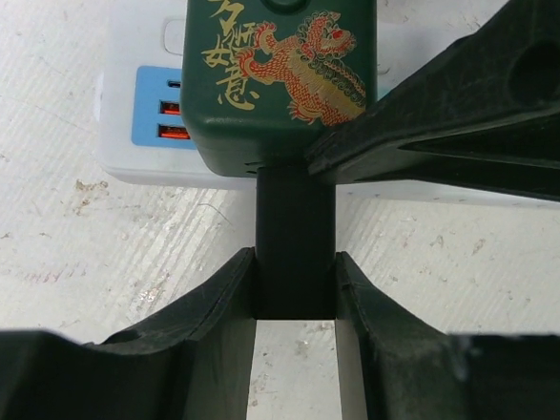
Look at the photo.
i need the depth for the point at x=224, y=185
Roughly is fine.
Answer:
8 inches.
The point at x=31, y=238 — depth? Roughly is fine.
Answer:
8 inches.
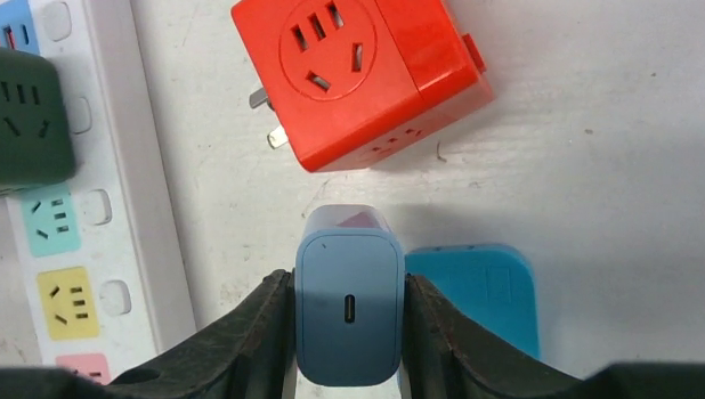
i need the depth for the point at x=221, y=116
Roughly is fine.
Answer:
9 inches.
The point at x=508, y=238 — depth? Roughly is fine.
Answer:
8 inches.
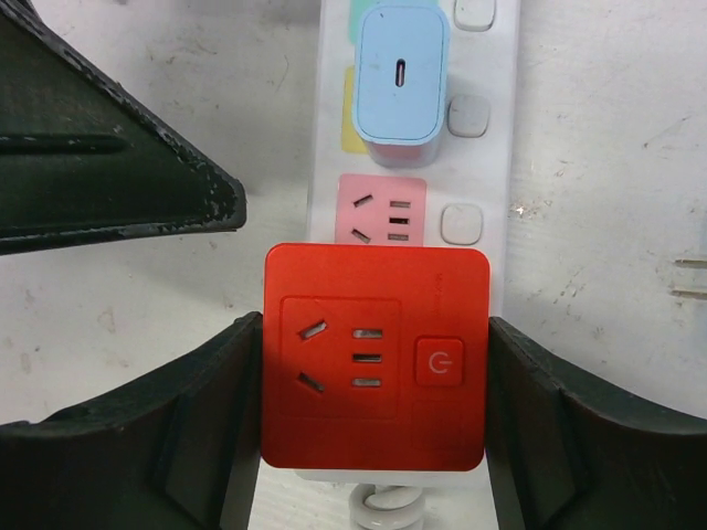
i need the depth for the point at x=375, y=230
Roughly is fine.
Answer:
7 inches.
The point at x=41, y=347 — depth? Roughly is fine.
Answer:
11 inches.
